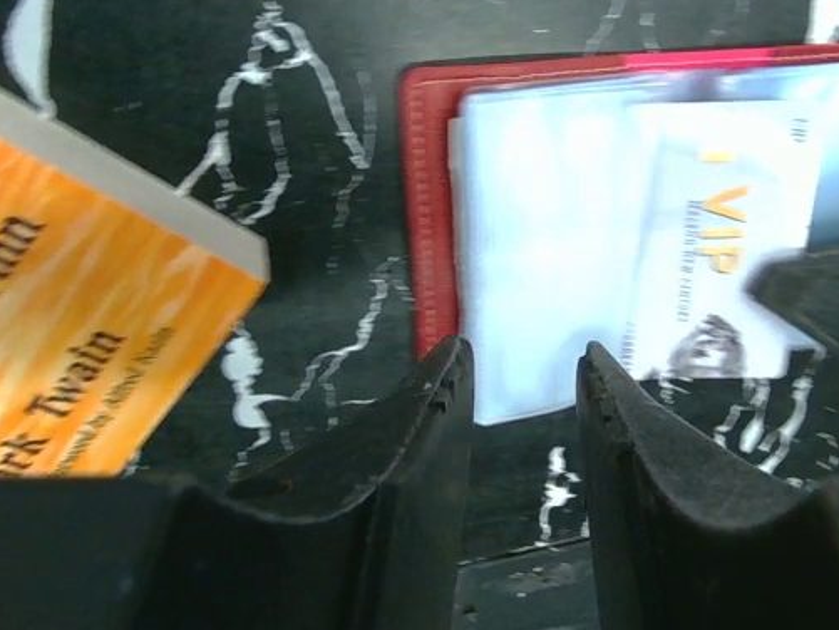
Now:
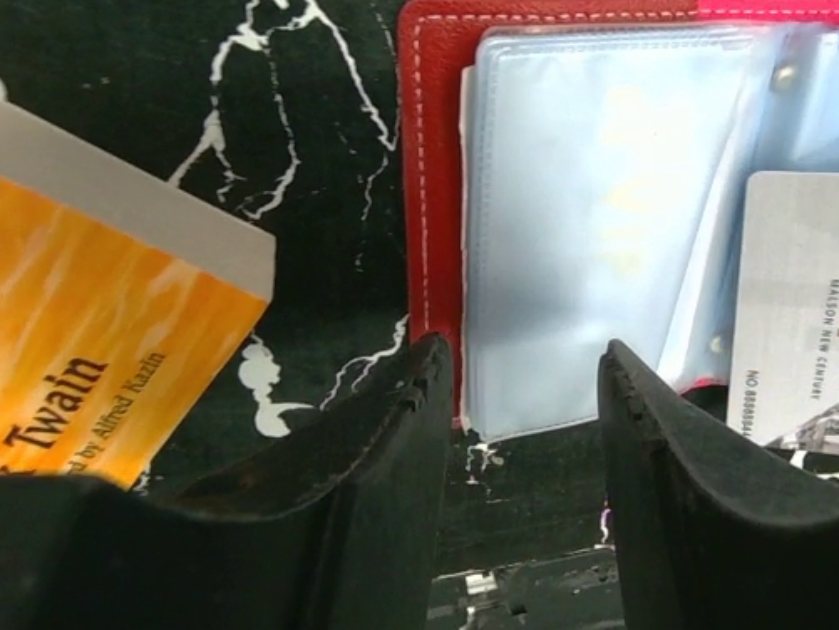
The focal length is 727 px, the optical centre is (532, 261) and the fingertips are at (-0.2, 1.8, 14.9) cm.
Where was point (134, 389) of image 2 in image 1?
[144, 361]
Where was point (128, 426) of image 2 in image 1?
[136, 396]
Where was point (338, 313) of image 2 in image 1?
[313, 310]
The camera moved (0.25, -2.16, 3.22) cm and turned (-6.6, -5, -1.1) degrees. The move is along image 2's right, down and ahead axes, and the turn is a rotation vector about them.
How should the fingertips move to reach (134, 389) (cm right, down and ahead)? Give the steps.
Same point in image 1: (144, 361)
Lens distortion: small
Without the rotation = (144, 361) rotated by (6.6, 5, 1.1) degrees = (224, 268)
Parallax in y = 268 - 389 = -121 px
Pixels from centre = 268 - 261 = 7 px
Depth = (focal length * move down - pixels from centre * move ahead) / parallax = (727 * (-2.16) - 7 * 3.22) / (-121) = (-1570.32 - 22.54) / (-121) = -1592.86 / (-121) = 13.2 cm
Right of the camera = (x - centre x) * depth / focal length = (134 - 532) * 13.2 / 727 = -7.2 cm
Down from the camera = (y - centre y) * depth / focal length = (389 - 261) * 13.2 / 727 = 2.3 cm
Offset = (right, down, depth) - fingertips = (-7.2, 2.3, 13.2) - (-0.2, 1.8, 14.9) = (-7.0, 0.5, -1.7) cm
Between the fingers? no
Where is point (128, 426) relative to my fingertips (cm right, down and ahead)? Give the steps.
Same point in image 1: (136, 396)
Lens distortion: small
Without the rotation = (136, 396) rotated by (6.6, 5, 1.1) degrees = (218, 300)
Parallax in y = 300 - 426 = -126 px
Pixels from centre = 300 - 261 = 39 px
Depth = (focal length * move down - pixels from centre * move ahead) / parallax = (727 * (-2.16) - 39 * 3.22) / (-126) = (-1570.32 - 125.58) / (-126) = -1695.9 / (-126) = 13.5 cm
Right of the camera = (x - centre x) * depth / focal length = (128 - 532) * 13.5 / 727 = -7.5 cm
Down from the camera = (y - centre y) * depth / focal length = (426 - 261) * 13.5 / 727 = 3.1 cm
Offset = (right, down, depth) - fingertips = (-7.5, 3.1, 13.5) - (-0.2, 1.8, 14.9) = (-7.3, 1.3, -1.4) cm
Between the fingers? no
